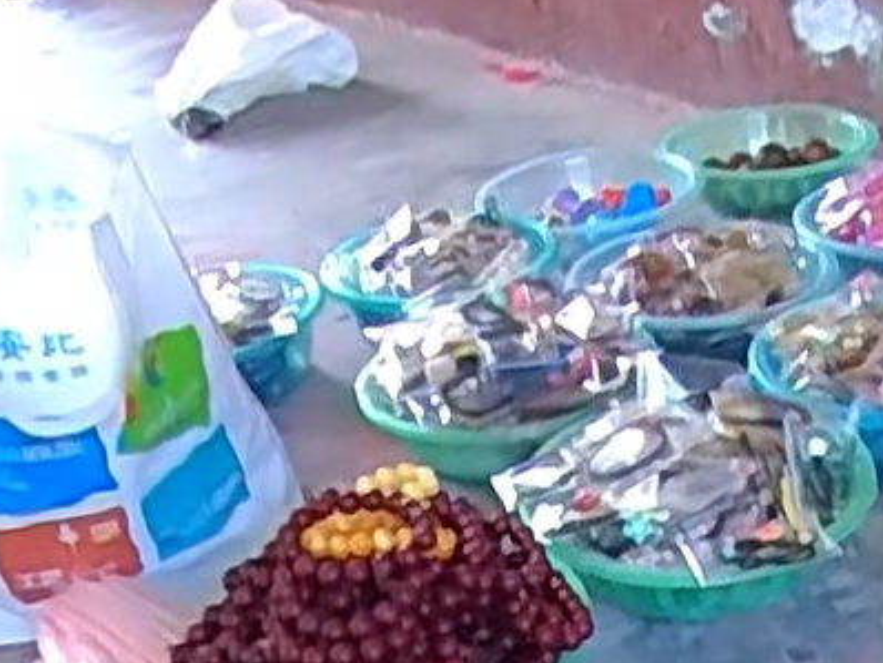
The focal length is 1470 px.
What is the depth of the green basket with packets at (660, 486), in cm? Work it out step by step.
Edges: (601, 599), (824, 406)
Physical span ≈ 20.2 cm
Span in pixels = √((824 - 601)² + (599 - 406)²) = 295 px
Distance from the camera = focal length · physical span / span in pixels = 1470 · 20.2 / 295 = 100.7 cm
